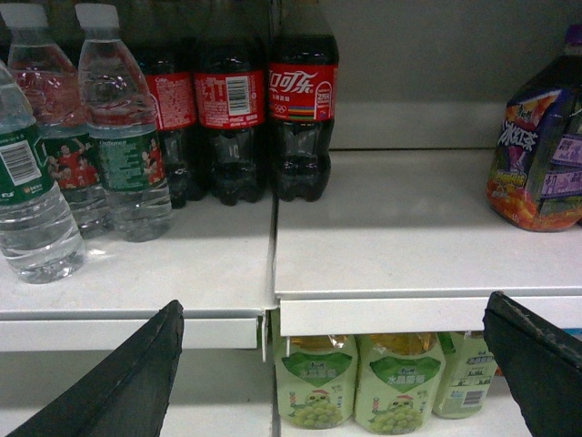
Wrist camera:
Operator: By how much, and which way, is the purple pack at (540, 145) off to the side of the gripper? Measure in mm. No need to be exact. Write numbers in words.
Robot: Two hundred twenty-three millimetres to the right.
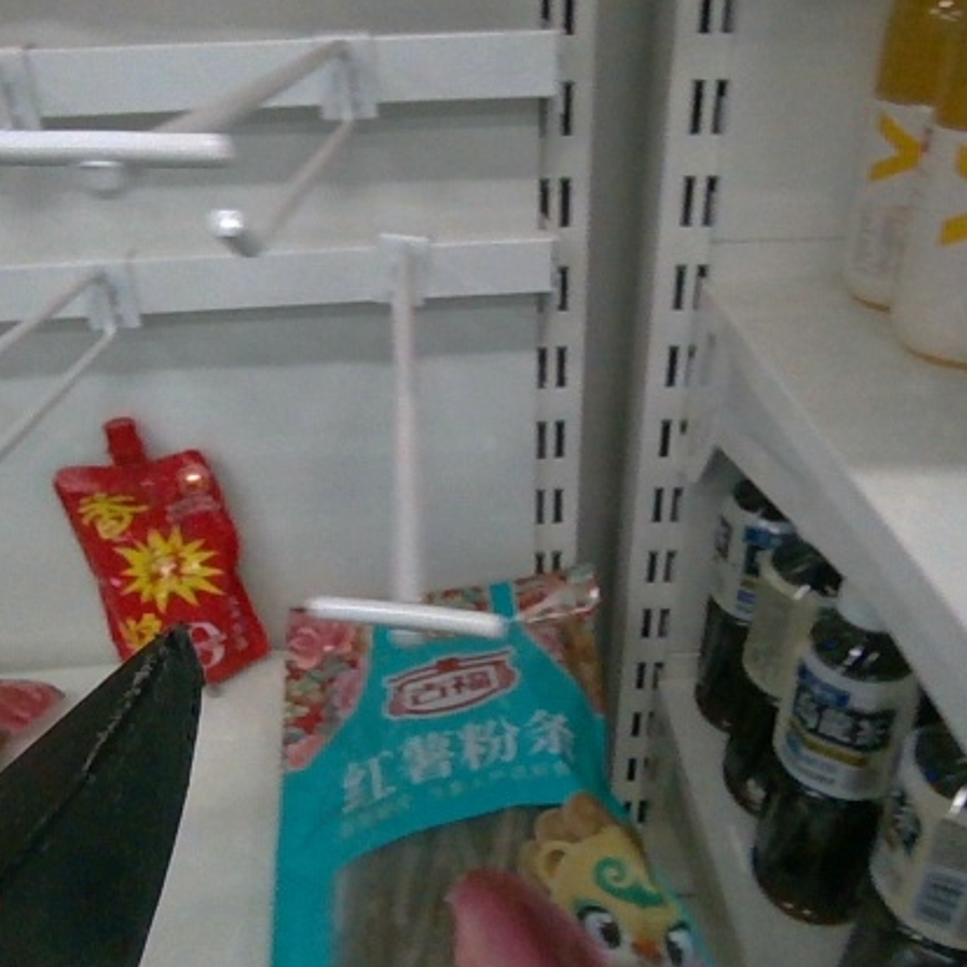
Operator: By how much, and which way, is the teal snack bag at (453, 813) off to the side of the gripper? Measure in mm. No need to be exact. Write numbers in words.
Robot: Twenty-eight millimetres to the left.
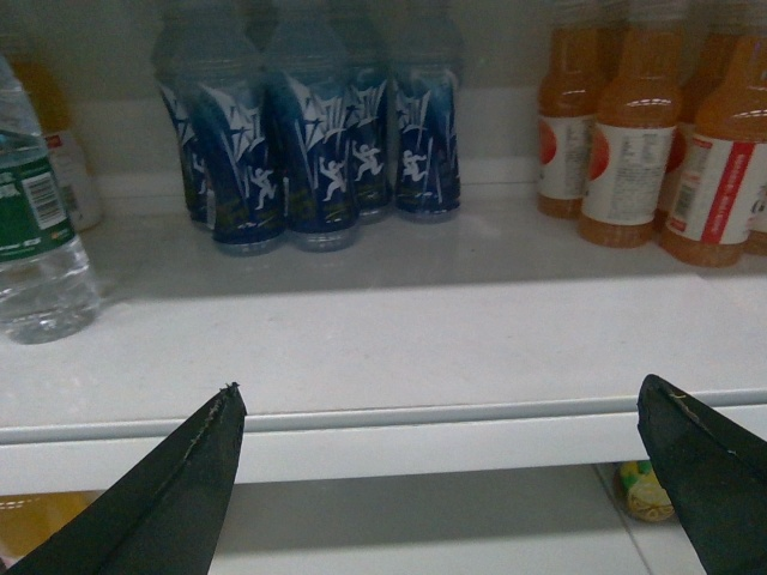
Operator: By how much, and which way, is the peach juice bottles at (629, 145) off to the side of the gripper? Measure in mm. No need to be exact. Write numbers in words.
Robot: One hundred eighty-one millimetres to the right.
